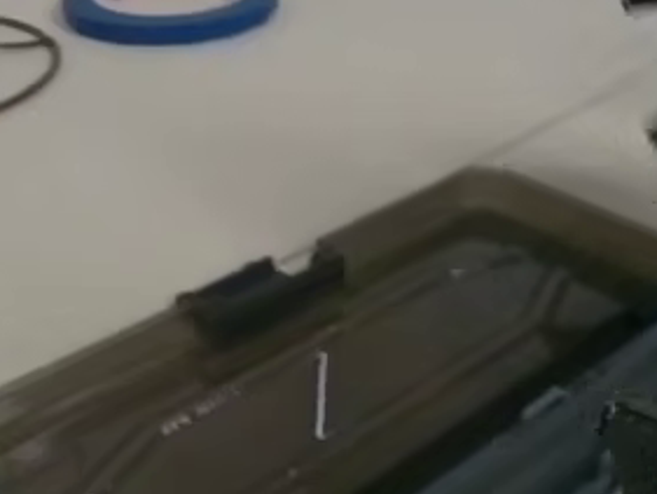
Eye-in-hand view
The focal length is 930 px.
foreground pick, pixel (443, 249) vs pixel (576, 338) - Pixel (576, 338).
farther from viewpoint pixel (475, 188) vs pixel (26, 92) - Pixel (26, 92).
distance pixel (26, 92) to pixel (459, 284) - 23.0 cm.
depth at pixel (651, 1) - 29.3 cm.
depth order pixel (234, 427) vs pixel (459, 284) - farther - Pixel (459, 284).
